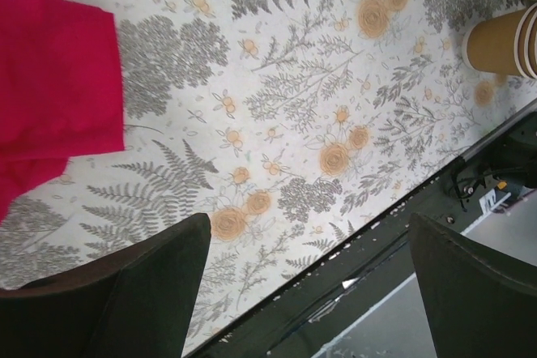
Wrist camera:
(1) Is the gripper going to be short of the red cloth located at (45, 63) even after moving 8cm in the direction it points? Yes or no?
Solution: yes
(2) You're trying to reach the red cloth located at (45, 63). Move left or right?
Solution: left
